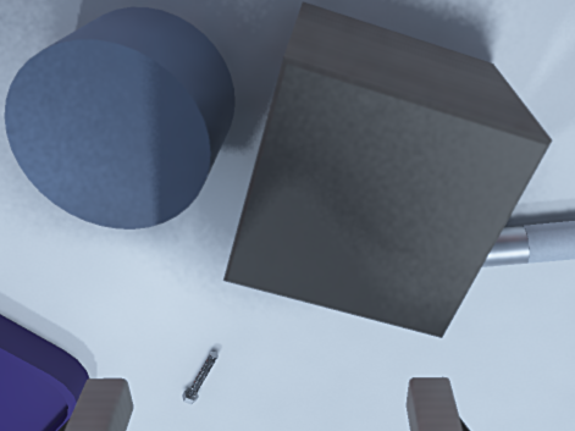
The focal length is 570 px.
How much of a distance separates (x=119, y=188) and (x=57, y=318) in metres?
0.084

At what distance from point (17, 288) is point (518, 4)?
165 mm

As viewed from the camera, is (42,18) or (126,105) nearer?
(126,105)

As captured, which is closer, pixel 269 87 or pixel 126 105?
pixel 126 105

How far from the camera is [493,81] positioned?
12.0 cm

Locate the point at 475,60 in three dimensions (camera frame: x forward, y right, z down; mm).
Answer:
(132, 44, -36)

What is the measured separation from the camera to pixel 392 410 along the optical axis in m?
0.201

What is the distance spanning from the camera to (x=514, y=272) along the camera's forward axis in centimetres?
16.7

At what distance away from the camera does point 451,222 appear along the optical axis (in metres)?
0.105

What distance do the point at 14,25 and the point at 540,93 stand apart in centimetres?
12.9

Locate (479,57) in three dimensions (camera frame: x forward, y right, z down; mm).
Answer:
(136, 46, -38)

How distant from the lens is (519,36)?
132 millimetres

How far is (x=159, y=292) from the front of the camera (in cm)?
18.2

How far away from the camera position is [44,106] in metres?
0.119

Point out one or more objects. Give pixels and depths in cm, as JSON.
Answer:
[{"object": "battery", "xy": [542, 243], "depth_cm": 14.9}, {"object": "bolt", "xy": [199, 380], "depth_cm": 19.5}, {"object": "block", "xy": [381, 173], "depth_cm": 10.1}, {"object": "cap", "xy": [122, 117], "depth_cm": 11.9}]

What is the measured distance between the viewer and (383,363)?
0.621 ft

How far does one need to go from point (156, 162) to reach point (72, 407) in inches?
4.46
